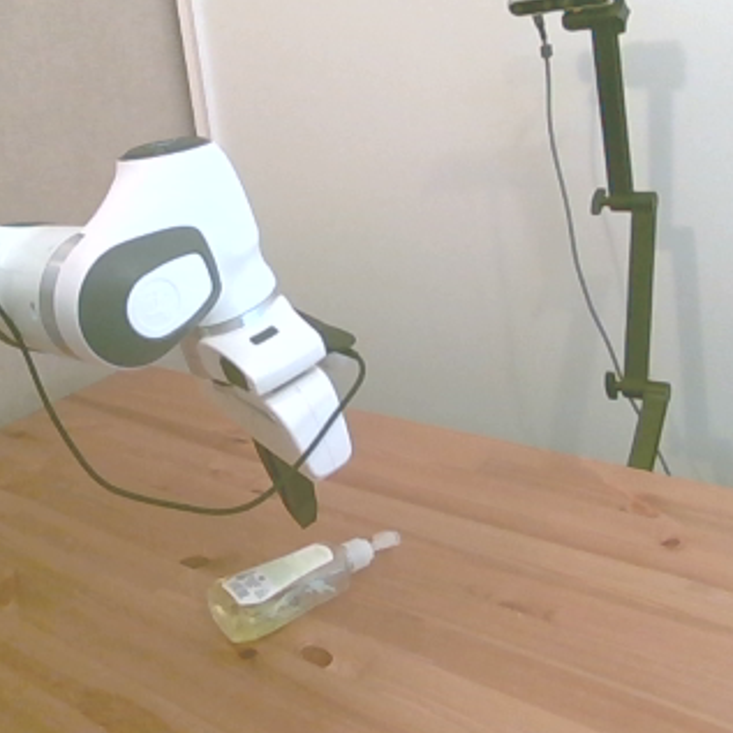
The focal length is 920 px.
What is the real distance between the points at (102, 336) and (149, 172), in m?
0.118
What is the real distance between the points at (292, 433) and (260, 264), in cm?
12.6
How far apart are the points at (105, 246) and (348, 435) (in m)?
0.222
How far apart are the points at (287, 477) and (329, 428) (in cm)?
11.0
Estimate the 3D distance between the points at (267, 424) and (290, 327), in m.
0.083
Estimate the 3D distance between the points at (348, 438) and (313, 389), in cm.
4.6
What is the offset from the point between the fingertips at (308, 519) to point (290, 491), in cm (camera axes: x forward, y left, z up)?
-3.3, 1.6, 3.2
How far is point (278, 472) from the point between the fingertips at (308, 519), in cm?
6.0
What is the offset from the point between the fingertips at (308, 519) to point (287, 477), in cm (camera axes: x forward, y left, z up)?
-4.1, 1.8, 4.5
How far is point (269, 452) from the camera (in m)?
0.750
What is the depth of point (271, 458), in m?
0.754
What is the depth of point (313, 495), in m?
0.767
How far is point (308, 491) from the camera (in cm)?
76.2
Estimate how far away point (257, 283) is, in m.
0.673
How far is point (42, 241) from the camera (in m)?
0.643
